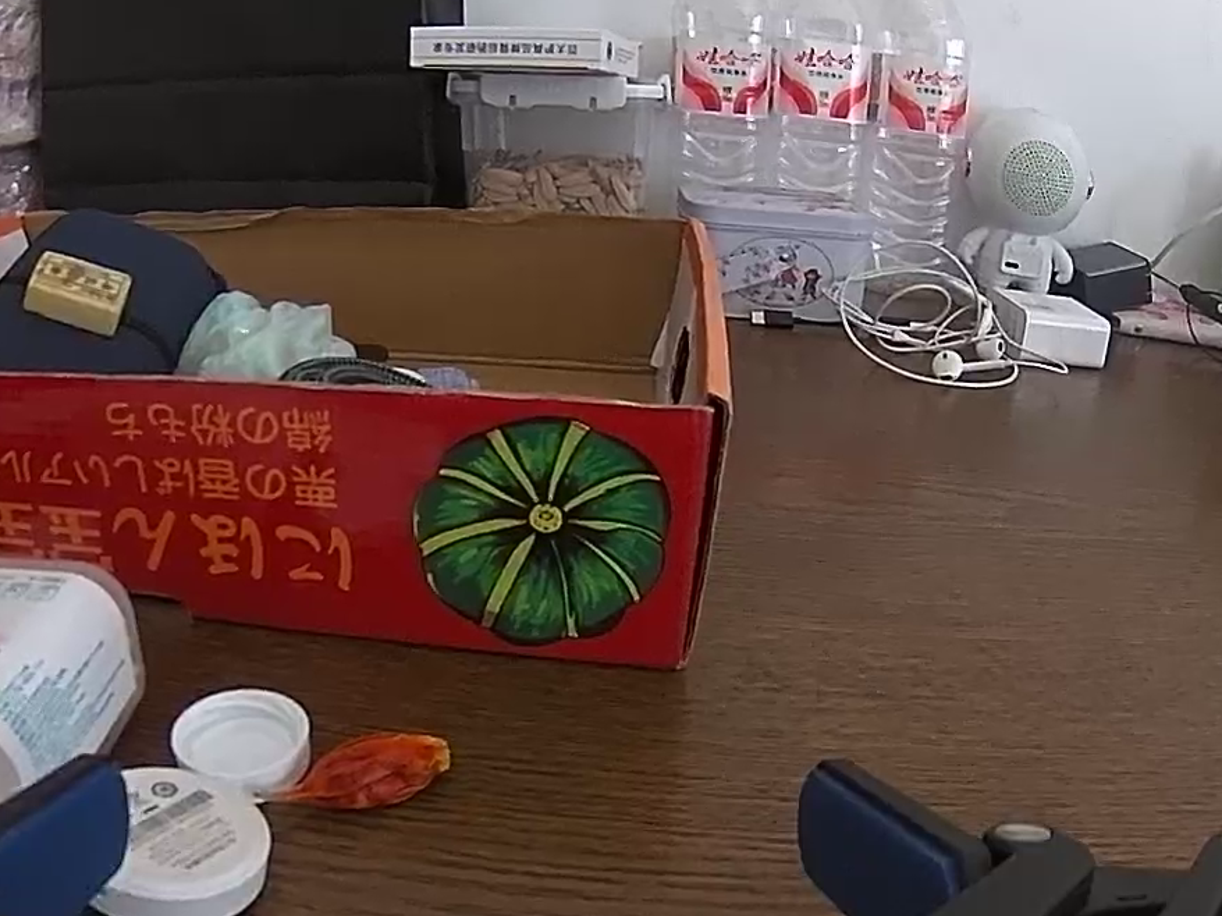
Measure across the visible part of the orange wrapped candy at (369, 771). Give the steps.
True size ≈ 3.3 cm
Endpoints: (297, 781), (451, 761)
Size in the image = √((451 - 297)² + (781 - 761)²) = 155 px
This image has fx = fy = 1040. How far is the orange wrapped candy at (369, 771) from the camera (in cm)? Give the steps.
Depth = focal length × true size / size in the image = 1040 × 3.3 / 155 = 22.1 cm
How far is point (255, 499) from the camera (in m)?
0.251
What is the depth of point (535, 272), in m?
0.440
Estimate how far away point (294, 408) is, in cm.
23.6
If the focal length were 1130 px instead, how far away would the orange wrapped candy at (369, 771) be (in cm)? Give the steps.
Depth = focal length × true size / size in the image = 1130 × 3.3 / 155 = 24.1 cm
